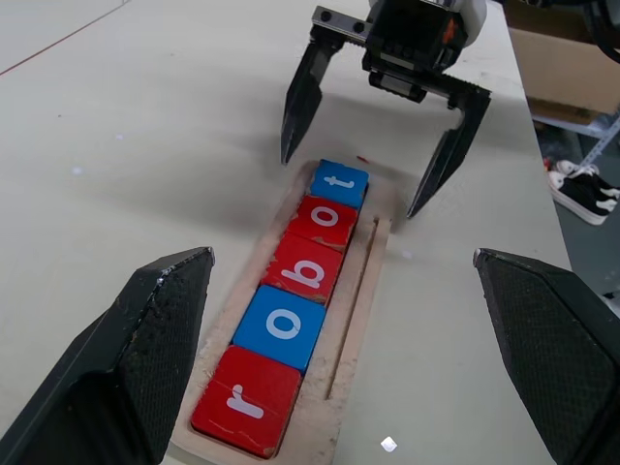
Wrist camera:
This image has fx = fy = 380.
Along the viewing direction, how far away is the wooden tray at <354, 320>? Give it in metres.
I'd estimate 0.174 metres.
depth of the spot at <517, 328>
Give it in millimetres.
Roughly 82 millimetres from the viewpoint.
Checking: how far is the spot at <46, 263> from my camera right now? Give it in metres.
Its depth is about 0.173 metres.
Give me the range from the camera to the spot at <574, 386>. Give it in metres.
That's 0.064 metres.
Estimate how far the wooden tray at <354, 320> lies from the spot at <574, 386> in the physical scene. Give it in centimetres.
Around 11.4 centimetres, point to point.
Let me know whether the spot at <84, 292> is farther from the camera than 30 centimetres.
No
